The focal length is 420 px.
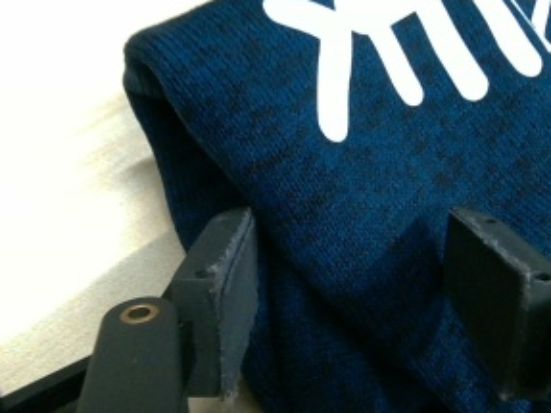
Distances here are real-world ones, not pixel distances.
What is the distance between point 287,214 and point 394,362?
1.59 inches

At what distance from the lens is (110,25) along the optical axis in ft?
0.493

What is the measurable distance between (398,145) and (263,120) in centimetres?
3.9

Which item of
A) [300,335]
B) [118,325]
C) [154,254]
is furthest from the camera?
[154,254]

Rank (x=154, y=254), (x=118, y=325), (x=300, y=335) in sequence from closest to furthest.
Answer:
(x=118, y=325)
(x=300, y=335)
(x=154, y=254)

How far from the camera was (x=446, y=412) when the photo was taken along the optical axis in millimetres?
92

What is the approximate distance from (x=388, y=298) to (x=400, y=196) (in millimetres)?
26

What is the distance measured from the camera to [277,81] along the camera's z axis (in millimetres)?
98

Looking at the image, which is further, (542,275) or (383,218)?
(383,218)

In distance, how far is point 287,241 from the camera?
3.41 inches

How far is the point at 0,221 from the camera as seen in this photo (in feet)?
0.385

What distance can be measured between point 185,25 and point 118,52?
63 mm

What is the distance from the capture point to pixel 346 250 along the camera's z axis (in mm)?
98

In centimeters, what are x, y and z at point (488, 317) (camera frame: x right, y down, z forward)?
(4.0, 2.1, 7.4)

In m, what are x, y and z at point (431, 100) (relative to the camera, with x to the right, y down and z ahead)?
(0.045, -0.031, 0.117)

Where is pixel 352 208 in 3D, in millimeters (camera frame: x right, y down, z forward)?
(19, 0, 100)

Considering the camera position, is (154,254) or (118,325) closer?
(118,325)

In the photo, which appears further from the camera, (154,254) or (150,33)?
(154,254)

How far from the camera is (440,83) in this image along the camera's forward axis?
11.9 cm

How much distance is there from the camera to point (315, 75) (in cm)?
10.3

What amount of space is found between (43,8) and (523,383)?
0.566 feet

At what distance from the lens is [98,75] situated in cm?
14.1

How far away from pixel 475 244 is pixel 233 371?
5.2cm
